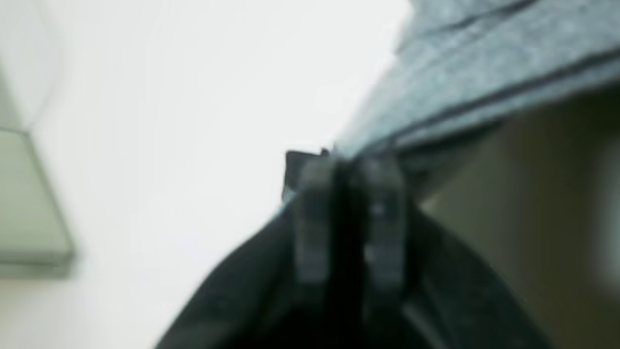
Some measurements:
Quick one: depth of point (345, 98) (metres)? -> approximately 0.252 m
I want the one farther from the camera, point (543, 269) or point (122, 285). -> point (122, 285)
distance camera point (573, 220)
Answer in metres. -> approximately 0.171 m
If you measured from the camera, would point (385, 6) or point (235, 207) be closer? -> point (385, 6)
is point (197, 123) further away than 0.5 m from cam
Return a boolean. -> false
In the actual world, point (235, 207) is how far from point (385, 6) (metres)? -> approximately 0.111 m
